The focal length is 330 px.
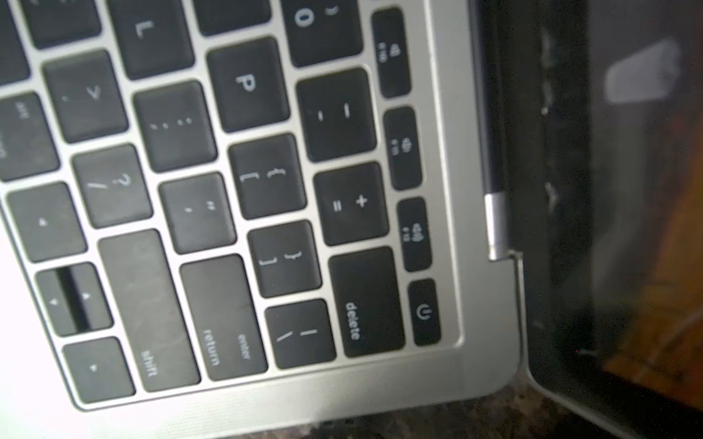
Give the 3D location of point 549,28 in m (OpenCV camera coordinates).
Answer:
(0.043, -0.039, 0.080)

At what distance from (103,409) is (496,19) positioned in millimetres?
130

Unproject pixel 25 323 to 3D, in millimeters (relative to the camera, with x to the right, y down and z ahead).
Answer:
(-82, 24, 77)

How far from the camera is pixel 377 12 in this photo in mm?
74

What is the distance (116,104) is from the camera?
73 millimetres

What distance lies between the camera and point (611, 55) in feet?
0.262

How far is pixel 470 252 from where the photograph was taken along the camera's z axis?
8.3 centimetres

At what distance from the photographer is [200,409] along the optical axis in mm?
83

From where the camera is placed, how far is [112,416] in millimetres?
82

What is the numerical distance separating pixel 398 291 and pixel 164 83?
0.069m

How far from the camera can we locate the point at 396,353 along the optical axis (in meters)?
0.085

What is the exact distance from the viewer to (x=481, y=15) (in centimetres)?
7.6

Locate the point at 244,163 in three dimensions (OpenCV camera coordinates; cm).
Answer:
(-2.4, -1.1, 7.6)

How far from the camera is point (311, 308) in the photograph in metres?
0.081

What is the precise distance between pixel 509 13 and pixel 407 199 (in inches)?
1.67

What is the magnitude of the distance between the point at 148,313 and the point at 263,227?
0.036 metres
